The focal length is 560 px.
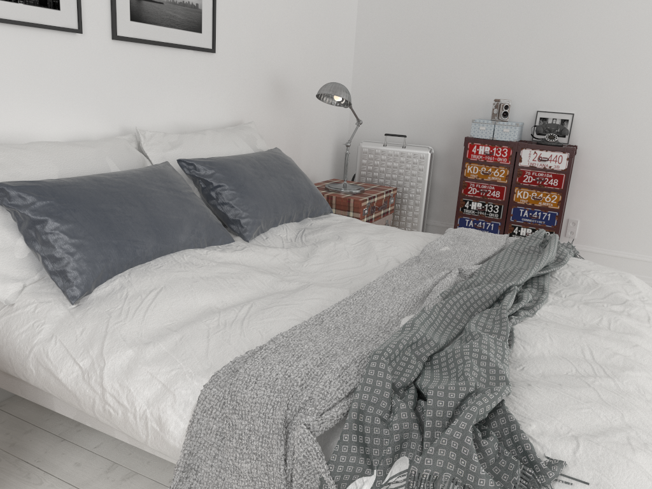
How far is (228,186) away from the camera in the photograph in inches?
98.9

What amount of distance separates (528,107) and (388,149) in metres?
1.07

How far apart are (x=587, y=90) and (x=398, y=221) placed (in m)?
1.65

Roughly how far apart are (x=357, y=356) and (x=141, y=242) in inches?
35.9

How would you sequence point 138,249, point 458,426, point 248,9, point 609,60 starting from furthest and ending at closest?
1. point 609,60
2. point 248,9
3. point 138,249
4. point 458,426

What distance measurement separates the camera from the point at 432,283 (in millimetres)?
1992

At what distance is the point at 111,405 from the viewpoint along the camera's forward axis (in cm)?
147

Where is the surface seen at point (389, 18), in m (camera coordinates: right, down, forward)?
(0.50, -1.80, 4.50)

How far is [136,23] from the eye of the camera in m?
2.58

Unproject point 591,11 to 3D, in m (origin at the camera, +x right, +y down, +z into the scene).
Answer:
(1.82, -1.59, 3.87)

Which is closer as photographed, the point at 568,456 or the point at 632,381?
the point at 568,456

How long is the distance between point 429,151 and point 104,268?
10.1ft

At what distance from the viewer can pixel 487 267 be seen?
2.26m

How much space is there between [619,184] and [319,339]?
3.35 meters

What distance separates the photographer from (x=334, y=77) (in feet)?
14.6

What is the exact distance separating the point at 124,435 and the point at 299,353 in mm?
605

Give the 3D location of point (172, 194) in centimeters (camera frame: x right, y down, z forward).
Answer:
(-59, -19, 216)

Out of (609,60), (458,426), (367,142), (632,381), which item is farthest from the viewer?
(367,142)

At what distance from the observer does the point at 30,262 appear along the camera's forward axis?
1.76 meters

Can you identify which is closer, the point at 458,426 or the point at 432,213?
the point at 458,426

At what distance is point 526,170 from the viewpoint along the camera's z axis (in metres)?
4.01

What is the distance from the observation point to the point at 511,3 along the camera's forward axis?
408 cm

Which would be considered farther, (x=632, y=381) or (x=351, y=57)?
(x=351, y=57)
